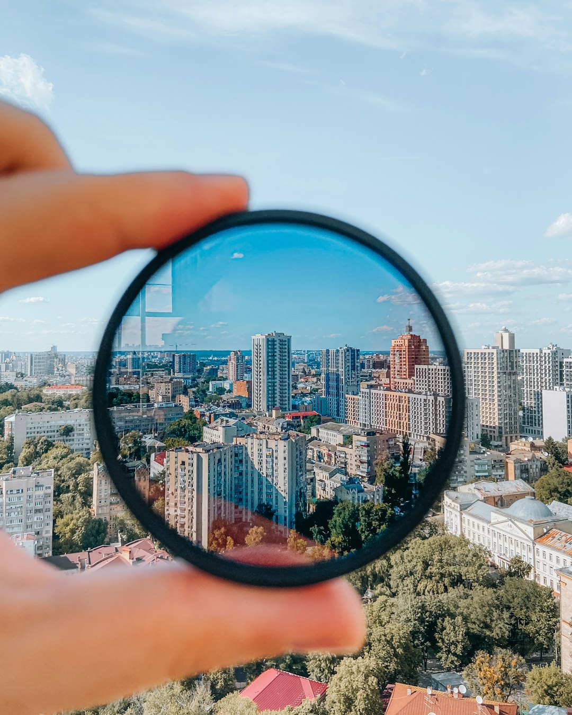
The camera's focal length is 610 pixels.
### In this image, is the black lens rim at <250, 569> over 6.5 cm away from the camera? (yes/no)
Yes

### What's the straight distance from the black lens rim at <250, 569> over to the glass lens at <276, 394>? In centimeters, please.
Roughly 3.4 cm

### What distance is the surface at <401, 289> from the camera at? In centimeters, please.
Roughly 11.2 cm

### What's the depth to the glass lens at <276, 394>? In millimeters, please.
Roughly 125 mm

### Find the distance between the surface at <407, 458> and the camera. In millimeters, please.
Roughly 116 mm

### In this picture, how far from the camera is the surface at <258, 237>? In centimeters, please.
Roughly 11.3 cm

